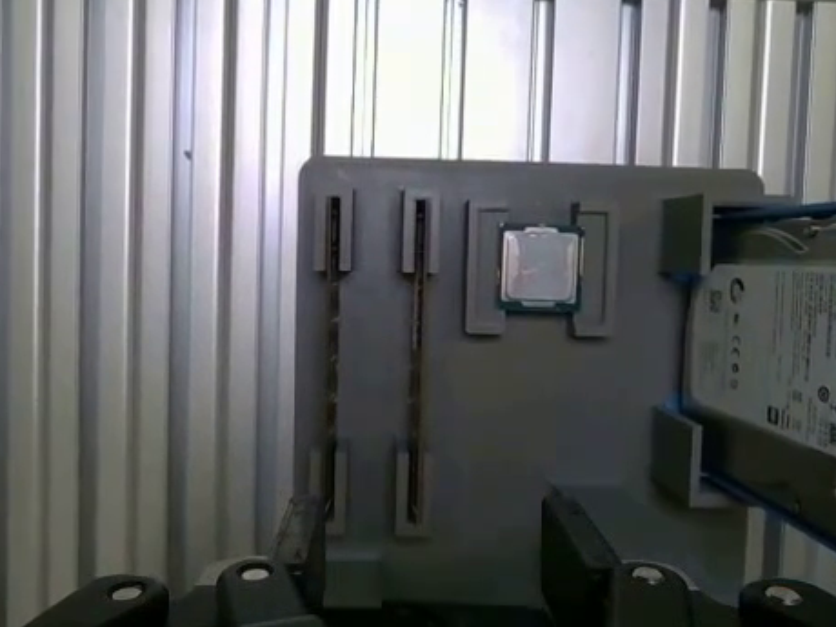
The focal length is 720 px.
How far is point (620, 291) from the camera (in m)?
0.315
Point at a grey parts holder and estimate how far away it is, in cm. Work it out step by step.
Position in the image: (533, 402)
Edges: (297, 379), (677, 388)
Apparent span = √((677 - 297)² + (388 - 379)²) = 380 px
Physical span ≈ 16.8 cm
Depth = focal length · physical span / apparent span = 720 · 16.8 / 380 = 31.8 cm
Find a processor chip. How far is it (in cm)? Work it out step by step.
Position in the image: (540, 268)
Edges: (541, 226), (541, 311)
Apparent span = 311 - 226 = 85 px
Physical span ≈ 3.6 cm
Depth = focal length · physical span / apparent span = 720 · 3.6 / 85 = 30.5 cm
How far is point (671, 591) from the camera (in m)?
0.099
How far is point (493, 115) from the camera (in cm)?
31.7
